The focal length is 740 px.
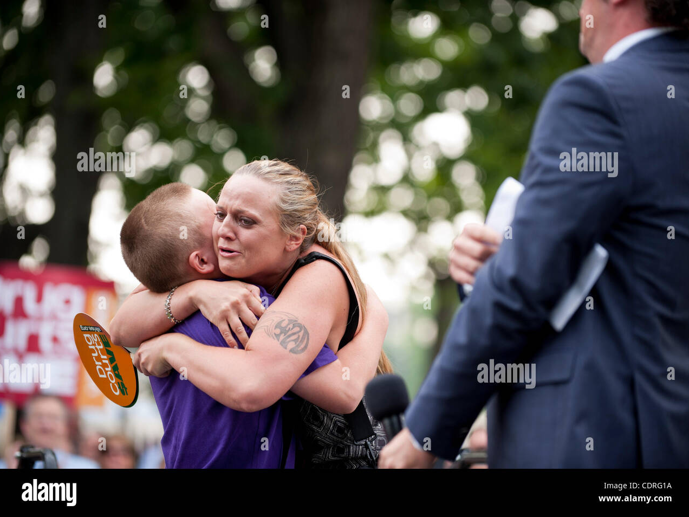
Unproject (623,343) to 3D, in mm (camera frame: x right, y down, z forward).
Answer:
(652, 199, 1725)

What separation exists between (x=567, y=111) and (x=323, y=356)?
102 centimetres

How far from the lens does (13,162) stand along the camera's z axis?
37.0ft

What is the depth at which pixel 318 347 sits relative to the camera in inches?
85.7

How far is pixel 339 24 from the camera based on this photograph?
26.6ft

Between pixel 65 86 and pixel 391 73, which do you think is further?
pixel 391 73

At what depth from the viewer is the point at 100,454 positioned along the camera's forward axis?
25.6 feet

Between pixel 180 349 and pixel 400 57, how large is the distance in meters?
9.90

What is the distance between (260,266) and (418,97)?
11331 mm

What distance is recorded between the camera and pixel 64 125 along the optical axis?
372 inches

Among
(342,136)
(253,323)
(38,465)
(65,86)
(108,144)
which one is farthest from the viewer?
(108,144)

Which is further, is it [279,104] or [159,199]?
[279,104]

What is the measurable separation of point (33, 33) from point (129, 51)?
1.41 m

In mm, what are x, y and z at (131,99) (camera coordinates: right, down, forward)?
(-2761, -2065, 9617)

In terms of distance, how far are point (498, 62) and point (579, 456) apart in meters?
8.90

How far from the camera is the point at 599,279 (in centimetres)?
177

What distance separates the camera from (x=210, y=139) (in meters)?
10.9

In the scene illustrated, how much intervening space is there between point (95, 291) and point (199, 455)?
6.36 meters

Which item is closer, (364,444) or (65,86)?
(364,444)

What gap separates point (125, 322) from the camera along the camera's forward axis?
2420 millimetres

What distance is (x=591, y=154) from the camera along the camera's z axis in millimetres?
1710

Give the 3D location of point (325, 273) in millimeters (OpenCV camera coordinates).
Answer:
(-58, 46, 2297)

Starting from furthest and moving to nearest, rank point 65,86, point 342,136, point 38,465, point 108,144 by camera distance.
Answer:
point 108,144
point 65,86
point 342,136
point 38,465
